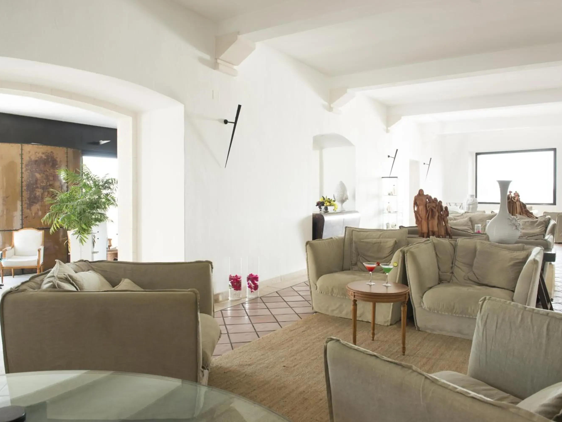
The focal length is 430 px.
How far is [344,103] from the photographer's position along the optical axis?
25.9ft

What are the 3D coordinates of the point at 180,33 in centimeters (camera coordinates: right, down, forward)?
(-110, -194, 473)

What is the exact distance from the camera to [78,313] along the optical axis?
224 centimetres

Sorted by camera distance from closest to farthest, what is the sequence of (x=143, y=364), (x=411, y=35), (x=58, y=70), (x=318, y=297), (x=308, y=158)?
(x=143, y=364), (x=58, y=70), (x=318, y=297), (x=411, y=35), (x=308, y=158)

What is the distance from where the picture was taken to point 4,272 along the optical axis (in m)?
7.88

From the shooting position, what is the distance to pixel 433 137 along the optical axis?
44.6ft

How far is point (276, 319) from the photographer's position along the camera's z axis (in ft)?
15.0

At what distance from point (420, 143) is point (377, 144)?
337 cm

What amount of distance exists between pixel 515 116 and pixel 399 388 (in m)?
12.7

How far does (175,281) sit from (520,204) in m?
6.94

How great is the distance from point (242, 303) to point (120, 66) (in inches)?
116

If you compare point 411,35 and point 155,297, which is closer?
point 155,297

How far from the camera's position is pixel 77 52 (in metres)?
3.68

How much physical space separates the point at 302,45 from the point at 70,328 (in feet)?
16.8

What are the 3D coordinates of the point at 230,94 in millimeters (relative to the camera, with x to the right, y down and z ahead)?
(-636, -1475, 5501)

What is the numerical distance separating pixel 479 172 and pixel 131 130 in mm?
12805

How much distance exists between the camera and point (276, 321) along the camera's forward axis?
4500mm

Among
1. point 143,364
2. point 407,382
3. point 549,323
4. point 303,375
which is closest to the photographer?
point 407,382

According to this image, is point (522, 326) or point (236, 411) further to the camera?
point (522, 326)

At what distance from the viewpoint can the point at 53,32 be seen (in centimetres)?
351

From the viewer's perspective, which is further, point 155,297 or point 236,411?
point 155,297

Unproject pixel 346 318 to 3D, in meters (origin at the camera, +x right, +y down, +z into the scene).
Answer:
(0.68, 1.12, 4.55)

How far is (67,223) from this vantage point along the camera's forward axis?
713cm
